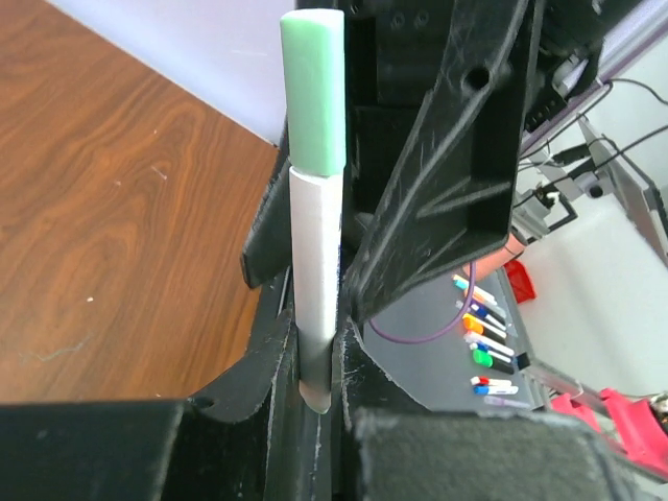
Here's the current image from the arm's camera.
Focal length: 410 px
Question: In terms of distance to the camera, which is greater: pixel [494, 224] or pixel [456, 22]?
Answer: pixel [494, 224]

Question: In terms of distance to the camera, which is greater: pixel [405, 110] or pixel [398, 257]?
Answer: pixel [405, 110]

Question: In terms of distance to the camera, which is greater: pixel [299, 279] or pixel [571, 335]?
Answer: pixel [571, 335]

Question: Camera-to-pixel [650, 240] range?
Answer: 701 millimeters

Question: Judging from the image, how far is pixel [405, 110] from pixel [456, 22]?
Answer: 44 millimeters

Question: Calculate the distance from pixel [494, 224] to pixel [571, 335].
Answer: 2754 millimeters

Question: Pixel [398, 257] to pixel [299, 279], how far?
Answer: 40 millimeters

